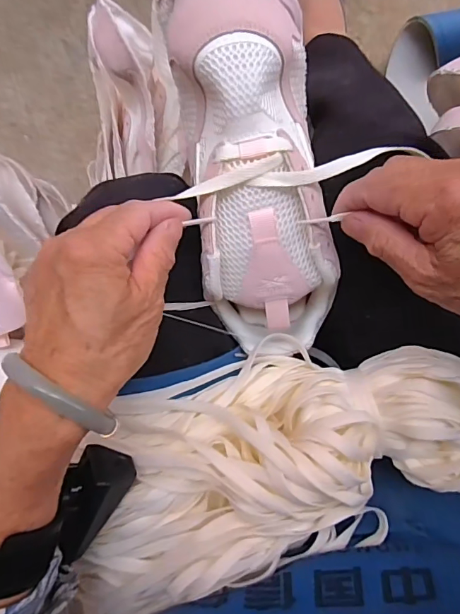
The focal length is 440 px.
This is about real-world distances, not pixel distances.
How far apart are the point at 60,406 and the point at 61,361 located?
0.021m

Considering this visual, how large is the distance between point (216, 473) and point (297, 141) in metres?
0.210

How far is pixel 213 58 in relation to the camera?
23.8 cm

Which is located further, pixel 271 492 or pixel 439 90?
pixel 439 90

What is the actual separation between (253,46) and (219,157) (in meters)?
0.060

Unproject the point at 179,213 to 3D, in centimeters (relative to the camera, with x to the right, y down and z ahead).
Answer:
(-2.9, -5.5, 26.3)

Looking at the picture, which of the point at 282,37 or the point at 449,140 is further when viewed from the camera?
the point at 449,140

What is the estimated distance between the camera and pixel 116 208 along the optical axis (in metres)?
0.239

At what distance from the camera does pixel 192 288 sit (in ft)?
1.005

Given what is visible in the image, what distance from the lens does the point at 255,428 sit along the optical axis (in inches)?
10.88

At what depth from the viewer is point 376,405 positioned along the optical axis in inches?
11.04

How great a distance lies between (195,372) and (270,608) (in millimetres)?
151

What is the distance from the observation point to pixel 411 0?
26.42 inches

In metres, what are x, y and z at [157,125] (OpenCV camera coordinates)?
(-0.062, -0.155, 0.380)

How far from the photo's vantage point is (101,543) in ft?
0.997

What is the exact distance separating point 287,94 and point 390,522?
29.6 centimetres

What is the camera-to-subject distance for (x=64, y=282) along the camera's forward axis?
214 millimetres

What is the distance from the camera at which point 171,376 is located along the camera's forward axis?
0.310 meters

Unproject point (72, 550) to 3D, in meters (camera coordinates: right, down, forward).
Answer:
(-0.097, 0.151, 0.286)

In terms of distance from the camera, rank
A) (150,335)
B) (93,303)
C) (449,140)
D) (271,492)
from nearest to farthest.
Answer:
(93,303), (150,335), (271,492), (449,140)

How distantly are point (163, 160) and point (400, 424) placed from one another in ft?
0.949

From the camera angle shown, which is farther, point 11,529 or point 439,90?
point 439,90

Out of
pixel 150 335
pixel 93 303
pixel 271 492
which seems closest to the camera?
pixel 93 303
